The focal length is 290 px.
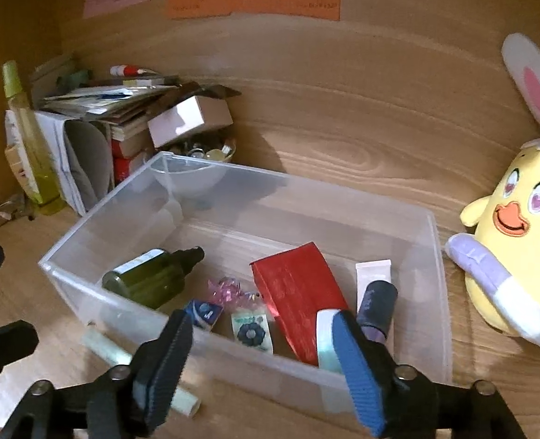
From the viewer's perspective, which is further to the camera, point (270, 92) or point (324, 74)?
point (270, 92)

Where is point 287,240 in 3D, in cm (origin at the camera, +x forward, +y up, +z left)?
(27.9, -2.0, -1.7)

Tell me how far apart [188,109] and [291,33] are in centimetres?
13.5

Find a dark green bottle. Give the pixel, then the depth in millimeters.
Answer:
(149, 274), 187 millimeters

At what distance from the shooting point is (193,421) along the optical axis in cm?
14.8

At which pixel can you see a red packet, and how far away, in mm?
[296, 295], 207 mm

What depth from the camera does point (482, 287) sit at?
16.8 cm

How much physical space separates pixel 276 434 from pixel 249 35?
36.4cm

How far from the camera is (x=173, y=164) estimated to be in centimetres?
26.6

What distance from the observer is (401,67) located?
0.774 feet

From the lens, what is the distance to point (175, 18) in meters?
0.281

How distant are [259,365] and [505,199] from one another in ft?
0.768

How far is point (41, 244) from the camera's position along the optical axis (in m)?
0.266

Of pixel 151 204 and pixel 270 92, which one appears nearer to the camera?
pixel 151 204

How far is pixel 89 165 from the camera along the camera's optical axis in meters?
0.274

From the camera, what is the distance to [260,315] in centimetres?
20.1

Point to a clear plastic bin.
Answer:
(435,262)

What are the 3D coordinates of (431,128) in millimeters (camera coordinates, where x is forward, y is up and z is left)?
(258, 99, -169)

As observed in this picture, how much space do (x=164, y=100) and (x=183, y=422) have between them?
0.290m

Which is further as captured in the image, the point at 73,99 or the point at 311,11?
the point at 73,99
